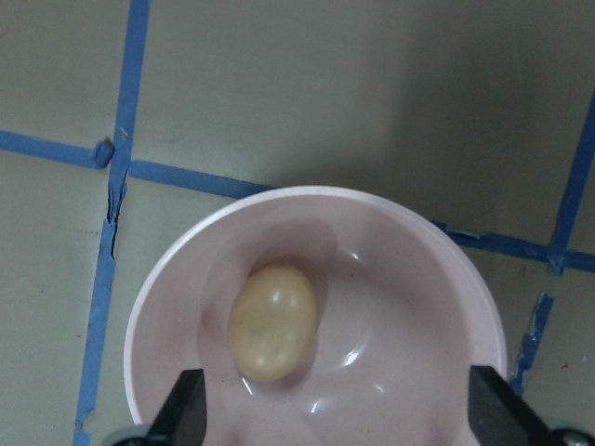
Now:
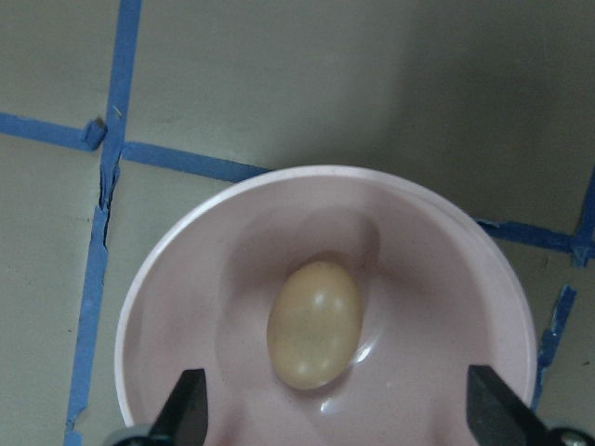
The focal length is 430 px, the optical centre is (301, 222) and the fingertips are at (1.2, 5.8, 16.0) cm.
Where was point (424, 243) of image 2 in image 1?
[406, 255]
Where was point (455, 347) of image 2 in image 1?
[437, 351]
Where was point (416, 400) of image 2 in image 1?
[402, 401]
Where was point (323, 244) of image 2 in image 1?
[313, 255]
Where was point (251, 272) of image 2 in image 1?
[247, 281]
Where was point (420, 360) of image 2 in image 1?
[406, 362]
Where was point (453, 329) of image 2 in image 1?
[435, 334]
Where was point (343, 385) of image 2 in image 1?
[334, 386]
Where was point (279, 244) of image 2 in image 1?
[274, 255]
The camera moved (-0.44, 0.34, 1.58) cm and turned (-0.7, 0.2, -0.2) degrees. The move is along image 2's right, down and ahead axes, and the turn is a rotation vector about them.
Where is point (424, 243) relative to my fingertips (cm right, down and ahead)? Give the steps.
In image 1: (406, 255)
Lens distortion: small
Corrected for the turn = (406, 255) rotated by (0.7, -0.2, 0.2) degrees = (404, 250)
Parallax in x = 404 - 424 = -20 px
Pixels from centre = 404 - 301 = 103 px
Depth = (focal length * move right - pixels from centre * move ahead) / parallax = (430 * (-0.44) - 103 * 1.58) / (-20) = (-189.2 - 162.74) / (-20) = -351.94 / (-20) = 17.6 cm
Right of the camera = (x - centre x) * depth / focal length = (424 - 301) * 17.6 / 430 = 5.0 cm
Down from the camera = (y - centre y) * depth / focal length = (243 - 222) * 17.6 / 430 = 0.9 cm
From the fingertips = (right, down, depth) - fingertips = (5.0, 0.9, 17.6) - (1.2, 5.8, 16.0) = (3.8, -4.9, 1.6) cm
Is that point where the fingertips would close? no
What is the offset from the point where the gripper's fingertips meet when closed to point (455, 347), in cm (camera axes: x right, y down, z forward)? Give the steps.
In image 1: (437, 351)
Lens distortion: small
Corrected for the turn = (437, 351) rotated by (0.7, -0.2, 0.2) degrees = (434, 346)
Parallax in x = 434 - 455 = -21 px
Pixels from centre = 434 - 301 = 133 px
Depth = (focal length * move right - pixels from centre * move ahead) / parallax = (430 * (-0.44) - 133 * 1.58) / (-21) = (-189.2 - 210.14) / (-21) = -399.34 / (-21) = 19.0 cm
Right of the camera = (x - centre x) * depth / focal length = (455 - 301) * 19.0 / 430 = 6.8 cm
Down from the camera = (y - centre y) * depth / focal length = (347 - 222) * 19.0 / 430 = 5.5 cm
From the fingertips = (right, down, depth) - fingertips = (6.8, 5.5, 19.0) - (1.2, 5.8, 16.0) = (5.6, -0.3, 3.0) cm
Is that point where the fingertips would close? no
